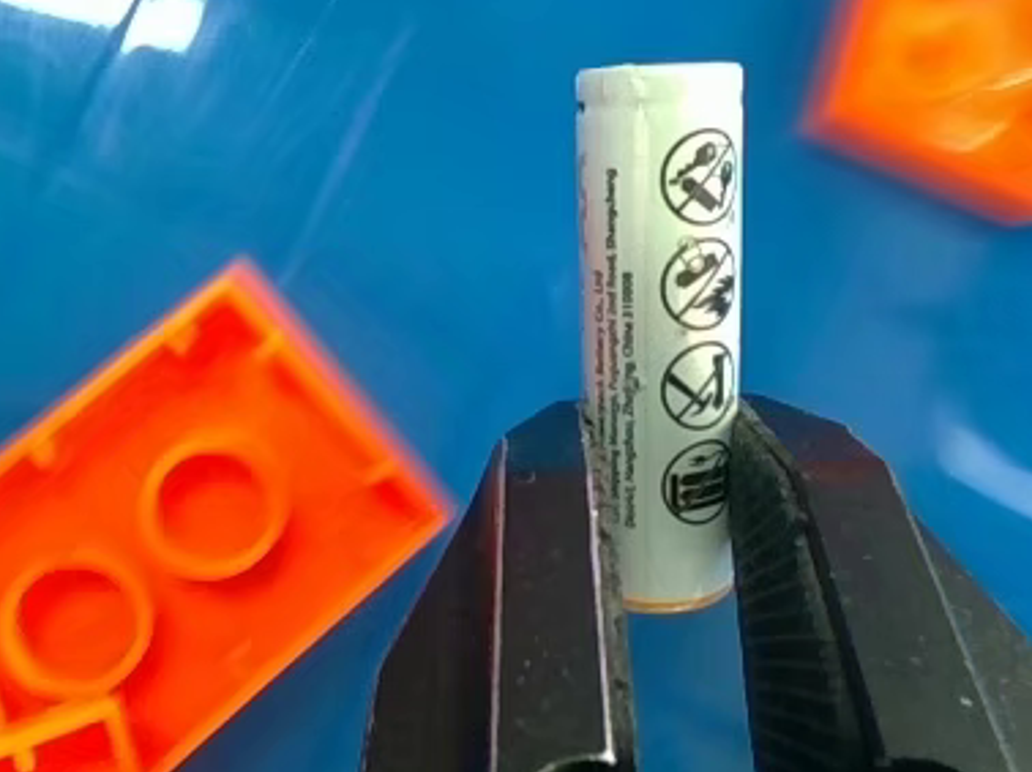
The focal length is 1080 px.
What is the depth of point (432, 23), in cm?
13.0
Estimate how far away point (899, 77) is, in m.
0.132
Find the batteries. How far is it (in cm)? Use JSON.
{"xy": [659, 345], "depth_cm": 9.2}
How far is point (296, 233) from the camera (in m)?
0.123
